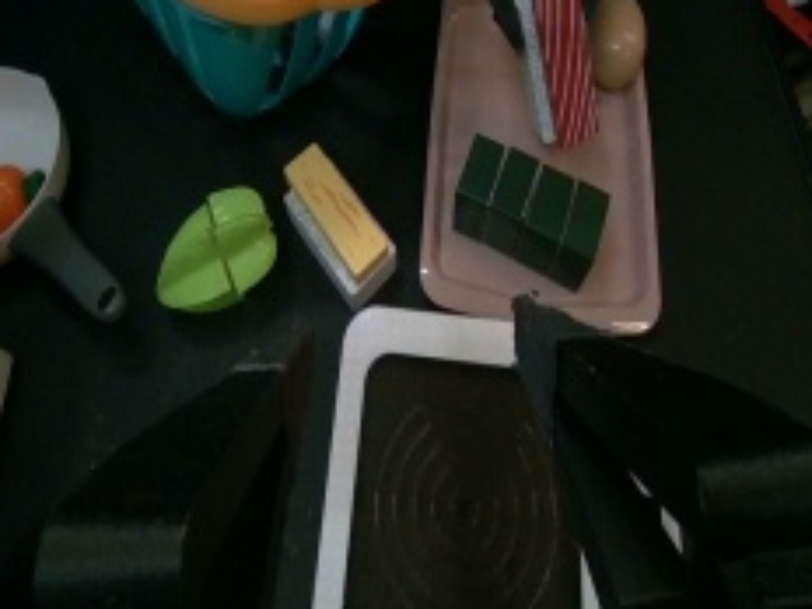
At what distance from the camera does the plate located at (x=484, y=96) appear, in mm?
Roughly 386 millimeters.

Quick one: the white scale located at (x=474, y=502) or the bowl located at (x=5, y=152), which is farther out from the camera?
I'd go with the bowl.

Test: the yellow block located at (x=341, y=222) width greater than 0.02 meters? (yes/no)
Yes.

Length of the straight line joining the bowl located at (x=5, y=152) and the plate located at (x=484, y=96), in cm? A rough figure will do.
33 centimeters

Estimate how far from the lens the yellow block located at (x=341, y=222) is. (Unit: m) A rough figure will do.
It's roughly 0.32 meters from the lens.

